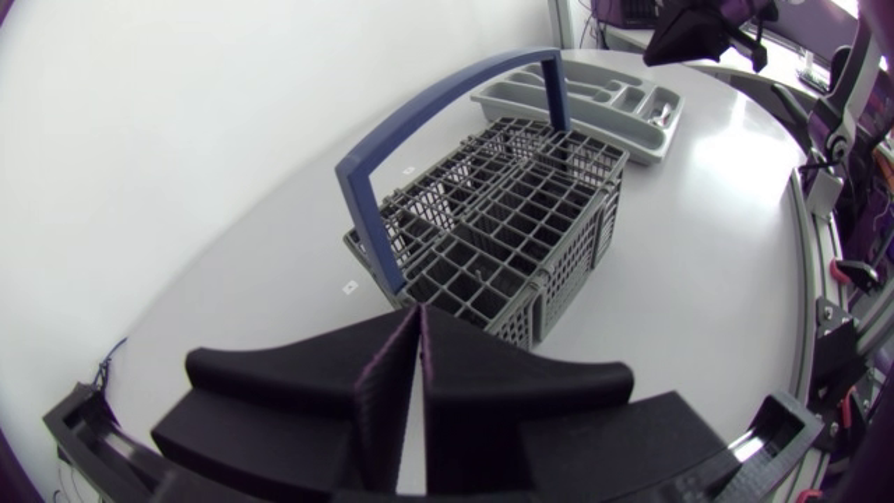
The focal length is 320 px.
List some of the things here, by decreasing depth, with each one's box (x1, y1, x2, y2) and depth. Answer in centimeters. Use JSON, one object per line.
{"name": "gray plastic cutlery tray", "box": [471, 60, 684, 165], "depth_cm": 41.5}
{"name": "gray dishwasher cutlery basket", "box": [337, 49, 629, 349], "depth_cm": 17.0}

